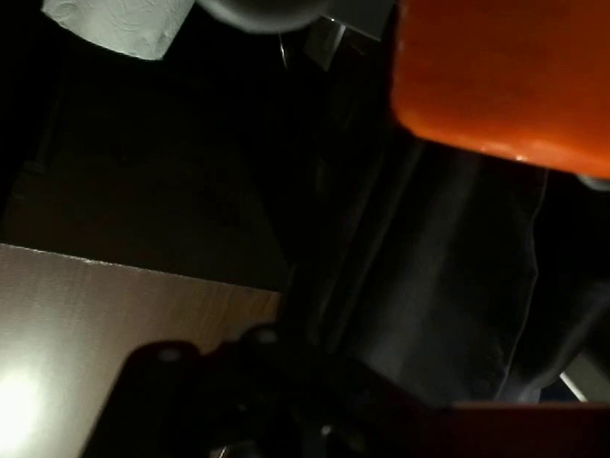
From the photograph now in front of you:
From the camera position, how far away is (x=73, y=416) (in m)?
0.740

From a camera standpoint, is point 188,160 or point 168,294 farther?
point 188,160

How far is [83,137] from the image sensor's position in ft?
3.002

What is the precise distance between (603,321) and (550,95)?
29.7 cm

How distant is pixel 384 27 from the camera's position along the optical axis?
463 millimetres

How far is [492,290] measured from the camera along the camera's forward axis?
0.339 metres

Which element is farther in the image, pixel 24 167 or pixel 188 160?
pixel 188 160

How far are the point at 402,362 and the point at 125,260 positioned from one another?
0.381 meters

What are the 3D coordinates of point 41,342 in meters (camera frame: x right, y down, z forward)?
(-0.304, 0.131, 0.669)

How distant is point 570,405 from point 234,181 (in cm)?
93.3

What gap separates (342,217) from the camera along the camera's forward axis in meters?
0.525

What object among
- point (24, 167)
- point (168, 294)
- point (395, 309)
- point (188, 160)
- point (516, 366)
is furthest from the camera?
point (188, 160)

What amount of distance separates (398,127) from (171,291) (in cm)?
36.5

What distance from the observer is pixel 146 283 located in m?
0.666

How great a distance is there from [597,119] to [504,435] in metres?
0.057

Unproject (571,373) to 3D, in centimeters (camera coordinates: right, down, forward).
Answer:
(17.2, 9.4, 33.7)

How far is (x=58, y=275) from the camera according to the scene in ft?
2.070

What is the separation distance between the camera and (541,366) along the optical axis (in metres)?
0.333

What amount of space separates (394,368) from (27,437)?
551 millimetres

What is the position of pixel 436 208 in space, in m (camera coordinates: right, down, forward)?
(0.096, -0.015, 0.386)

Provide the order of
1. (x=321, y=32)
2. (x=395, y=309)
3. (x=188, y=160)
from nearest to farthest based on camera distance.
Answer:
(x=395, y=309), (x=321, y=32), (x=188, y=160)

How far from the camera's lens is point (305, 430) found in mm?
97

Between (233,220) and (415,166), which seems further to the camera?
(233,220)
